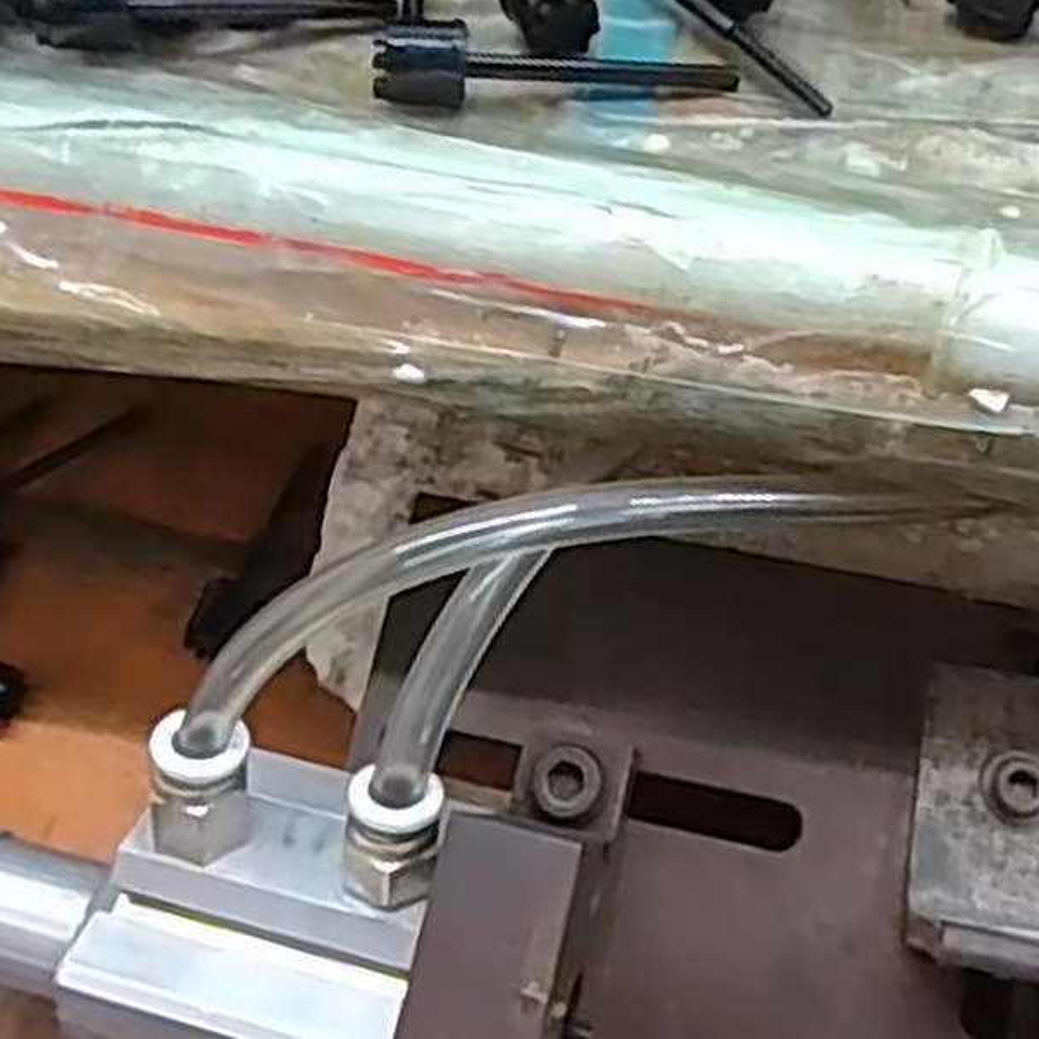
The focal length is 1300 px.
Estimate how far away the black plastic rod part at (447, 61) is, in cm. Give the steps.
Opposite edges: (372, 68), (734, 68)
Physical size ≈ 6.4 cm
Size in pixels = 734 - 372 = 362 px
Depth = focal length · physical size / size in pixels = 1300 · 6.4 / 362 = 23.0 cm
